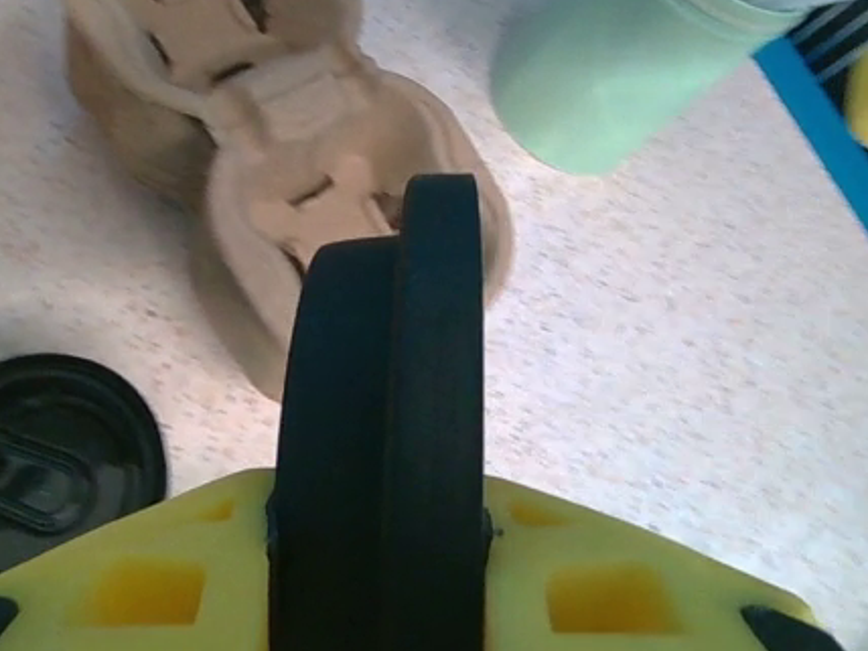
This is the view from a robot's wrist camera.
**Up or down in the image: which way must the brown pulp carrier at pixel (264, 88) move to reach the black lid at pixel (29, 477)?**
down

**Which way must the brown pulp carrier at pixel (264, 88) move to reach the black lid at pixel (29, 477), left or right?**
left

